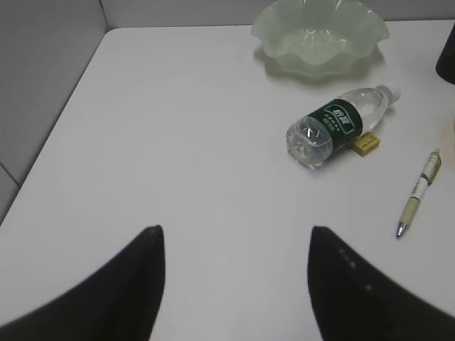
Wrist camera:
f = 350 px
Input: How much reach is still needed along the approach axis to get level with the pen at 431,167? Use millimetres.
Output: around 293 mm
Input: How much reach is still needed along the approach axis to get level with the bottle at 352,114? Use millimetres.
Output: around 321 mm
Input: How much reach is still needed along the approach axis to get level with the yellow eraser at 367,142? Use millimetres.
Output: around 331 mm
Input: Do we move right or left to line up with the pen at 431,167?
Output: right
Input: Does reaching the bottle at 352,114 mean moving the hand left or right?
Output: right
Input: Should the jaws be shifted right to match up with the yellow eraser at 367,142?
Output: yes
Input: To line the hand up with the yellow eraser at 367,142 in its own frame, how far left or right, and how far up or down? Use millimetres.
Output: right: 174 mm and down: 68 mm
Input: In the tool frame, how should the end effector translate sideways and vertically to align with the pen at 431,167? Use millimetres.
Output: right: 240 mm and down: 87 mm
